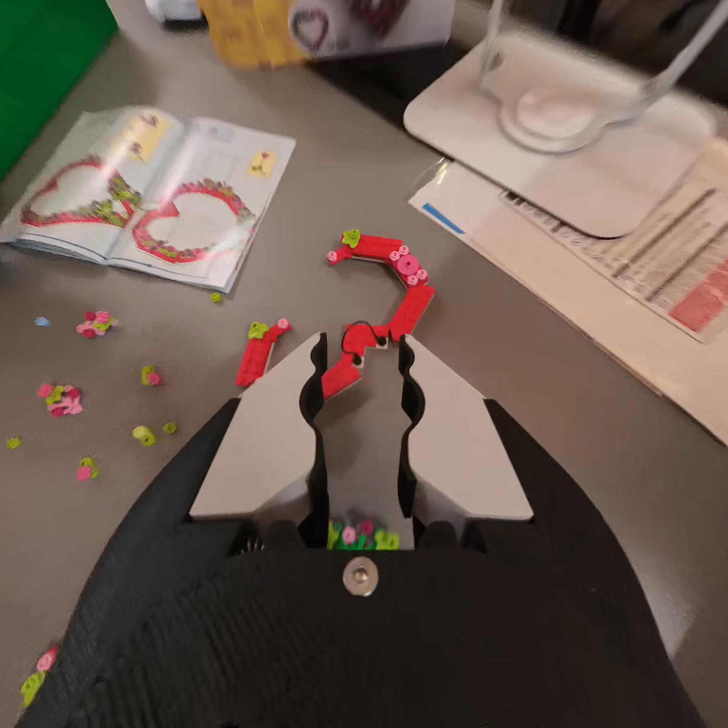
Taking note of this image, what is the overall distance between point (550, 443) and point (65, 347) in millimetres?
374

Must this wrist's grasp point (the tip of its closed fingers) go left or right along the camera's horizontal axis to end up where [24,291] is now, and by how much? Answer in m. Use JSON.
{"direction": "left", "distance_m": 0.301}

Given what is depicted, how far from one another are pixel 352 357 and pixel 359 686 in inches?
7.28

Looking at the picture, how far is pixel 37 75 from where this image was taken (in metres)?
0.32

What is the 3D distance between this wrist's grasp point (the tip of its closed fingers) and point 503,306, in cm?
13.2

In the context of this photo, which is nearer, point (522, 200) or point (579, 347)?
point (579, 347)

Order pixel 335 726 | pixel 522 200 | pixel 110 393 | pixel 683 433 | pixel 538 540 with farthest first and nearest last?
pixel 522 200
pixel 110 393
pixel 683 433
pixel 538 540
pixel 335 726

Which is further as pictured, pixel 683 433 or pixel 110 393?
pixel 110 393

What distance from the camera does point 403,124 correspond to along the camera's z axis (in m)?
0.29

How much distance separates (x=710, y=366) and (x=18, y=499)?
48.2 cm

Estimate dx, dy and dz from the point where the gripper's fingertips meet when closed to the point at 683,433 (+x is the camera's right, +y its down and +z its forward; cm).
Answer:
(20.1, 5.7, 3.9)

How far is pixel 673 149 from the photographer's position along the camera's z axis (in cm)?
25.3

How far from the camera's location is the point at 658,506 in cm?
18.2

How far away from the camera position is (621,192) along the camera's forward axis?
0.803 ft

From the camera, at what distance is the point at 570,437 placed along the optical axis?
0.20 meters

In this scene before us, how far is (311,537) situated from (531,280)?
0.779 feet

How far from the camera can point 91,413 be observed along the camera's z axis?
231 mm

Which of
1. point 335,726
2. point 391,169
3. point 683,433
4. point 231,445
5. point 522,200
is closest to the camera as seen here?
point 335,726

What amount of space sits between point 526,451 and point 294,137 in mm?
349

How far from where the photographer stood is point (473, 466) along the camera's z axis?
73 millimetres

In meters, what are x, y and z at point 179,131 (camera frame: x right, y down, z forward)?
(-0.188, -0.236, 0.310)

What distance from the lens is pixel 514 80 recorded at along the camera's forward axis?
28.7 centimetres

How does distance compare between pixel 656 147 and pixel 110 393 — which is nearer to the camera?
pixel 110 393

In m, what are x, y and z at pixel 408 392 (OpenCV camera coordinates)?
(0.015, 0.010, 0.106)

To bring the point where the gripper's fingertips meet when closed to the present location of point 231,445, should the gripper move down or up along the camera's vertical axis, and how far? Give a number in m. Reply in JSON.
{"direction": "down", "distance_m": 0.035}

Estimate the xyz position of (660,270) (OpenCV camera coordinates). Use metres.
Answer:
(0.218, -0.069, 0.224)

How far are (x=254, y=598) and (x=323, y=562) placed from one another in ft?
0.04
